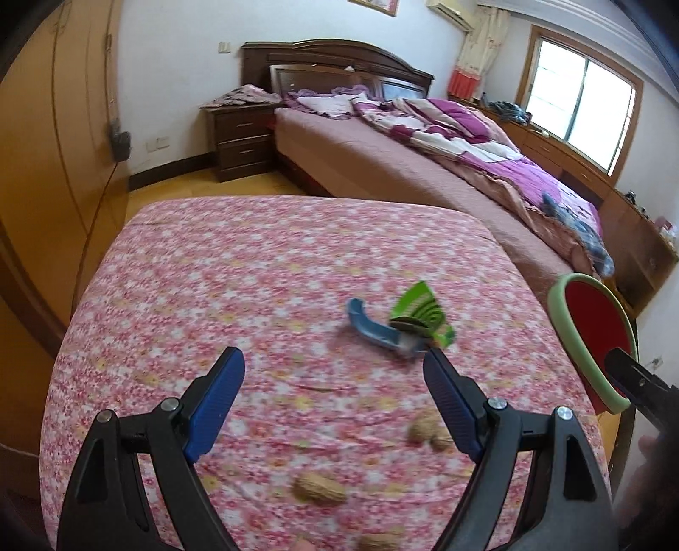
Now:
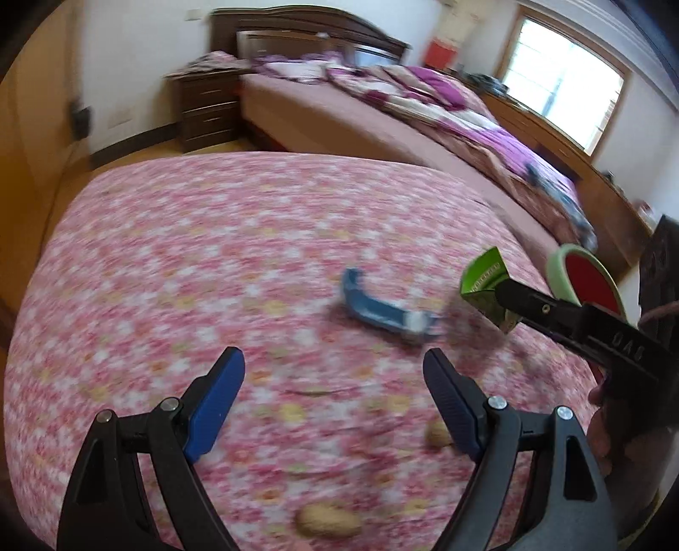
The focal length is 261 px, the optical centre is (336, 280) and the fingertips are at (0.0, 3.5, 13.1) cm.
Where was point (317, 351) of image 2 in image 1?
[327, 359]
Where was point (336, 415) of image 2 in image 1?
[336, 406]
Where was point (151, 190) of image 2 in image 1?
[197, 226]
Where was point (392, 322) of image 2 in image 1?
[387, 341]
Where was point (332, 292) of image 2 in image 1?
[342, 316]
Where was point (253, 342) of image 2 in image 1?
[278, 350]
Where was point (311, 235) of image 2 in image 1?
[329, 270]
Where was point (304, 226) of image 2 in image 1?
[324, 263]
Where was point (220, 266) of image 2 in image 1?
[256, 292]
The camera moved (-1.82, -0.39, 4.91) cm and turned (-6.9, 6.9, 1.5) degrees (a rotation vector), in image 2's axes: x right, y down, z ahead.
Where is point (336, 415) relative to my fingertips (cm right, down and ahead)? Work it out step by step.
In image 1: (336, 406)
Lens distortion: small
Corrected for the turn = (336, 406) rotated by (6.9, -6.9, -1.5) degrees = (308, 370)
Parallax in y = 370 - 415 = -45 px
Pixels from centre = 370 - 280 = 90 px
Depth = (focal length · move down - pixels from centre · move ahead) / parallax = (261 · (-0.39) - 90 · 4.91) / (-45) = (-101.79 - 441.9) / (-45) = -543.69 / (-45) = 12.1 cm
Right of the camera ≈ 0.0 cm
Down from the camera ≈ 6.9 cm
From the fingertips = (right, down, depth) - fingertips = (0.0, 6.9, 12.1) - (0.0, 3.5, 13.1) = (0.0, 3.4, -1.0) cm
Between the fingers? no
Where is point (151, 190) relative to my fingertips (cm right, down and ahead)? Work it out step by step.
In image 1: (197, 226)
Lens distortion: too large to triangulate
Depth by eye ≈ 20.9 cm
Right of the camera ≈ -19.2 cm
Down from the camera ≈ -9.3 cm
From the fingertips = (right, down, depth) - fingertips = (-19.2, -9.3, 20.9) - (0.0, 3.5, 13.1) = (-19.2, -12.8, 7.8) cm
Between the fingers? no
